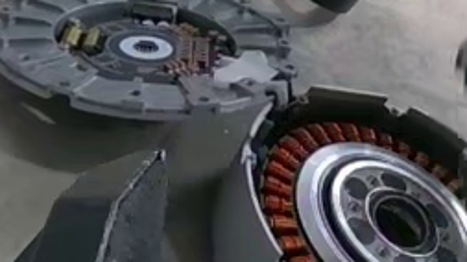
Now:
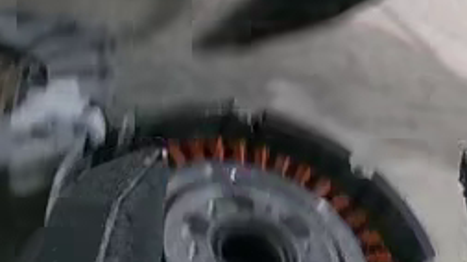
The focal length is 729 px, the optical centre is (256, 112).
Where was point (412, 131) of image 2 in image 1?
out of view
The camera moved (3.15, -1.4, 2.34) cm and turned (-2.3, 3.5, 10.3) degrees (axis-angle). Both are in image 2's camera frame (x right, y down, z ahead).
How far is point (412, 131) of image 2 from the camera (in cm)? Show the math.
In image 1: out of view, so can't triangulate
Depth ≈ 24.9 cm
